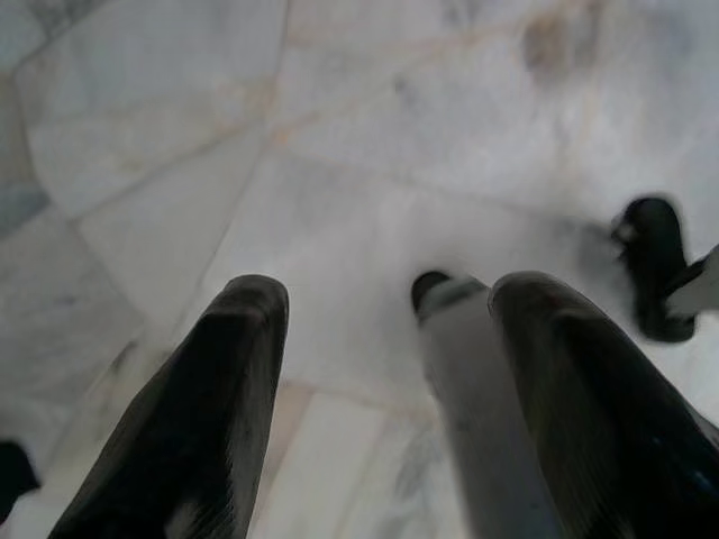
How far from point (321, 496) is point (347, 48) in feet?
2.060

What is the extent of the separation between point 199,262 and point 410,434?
38.3 centimetres

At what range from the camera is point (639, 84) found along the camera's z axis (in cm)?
58.2

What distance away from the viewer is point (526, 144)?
599mm

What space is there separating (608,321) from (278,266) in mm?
588

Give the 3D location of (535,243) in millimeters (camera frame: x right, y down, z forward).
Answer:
(224, -39, 606)

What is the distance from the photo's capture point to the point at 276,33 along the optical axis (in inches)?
24.23

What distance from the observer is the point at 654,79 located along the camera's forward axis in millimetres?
579

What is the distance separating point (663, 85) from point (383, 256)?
0.417 metres

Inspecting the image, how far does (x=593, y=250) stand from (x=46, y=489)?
2.960ft

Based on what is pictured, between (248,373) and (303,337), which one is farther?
(303,337)

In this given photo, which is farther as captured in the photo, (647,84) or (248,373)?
(647,84)

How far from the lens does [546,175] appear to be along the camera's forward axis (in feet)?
1.966

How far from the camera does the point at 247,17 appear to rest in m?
0.618

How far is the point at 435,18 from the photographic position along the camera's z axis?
59.6 cm

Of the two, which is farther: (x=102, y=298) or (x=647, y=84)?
(x=102, y=298)

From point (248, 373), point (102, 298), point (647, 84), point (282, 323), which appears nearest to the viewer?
point (248, 373)

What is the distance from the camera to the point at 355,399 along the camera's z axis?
64.1 cm

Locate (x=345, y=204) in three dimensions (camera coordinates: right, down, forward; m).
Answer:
(-0.027, -0.091, 0.624)

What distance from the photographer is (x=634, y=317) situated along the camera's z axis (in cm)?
60.2

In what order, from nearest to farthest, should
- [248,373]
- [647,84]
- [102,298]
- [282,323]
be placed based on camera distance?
1. [248,373]
2. [282,323]
3. [647,84]
4. [102,298]

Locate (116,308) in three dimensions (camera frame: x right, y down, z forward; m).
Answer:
(-0.367, 0.053, 0.673)

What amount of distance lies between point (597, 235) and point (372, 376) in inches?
13.90
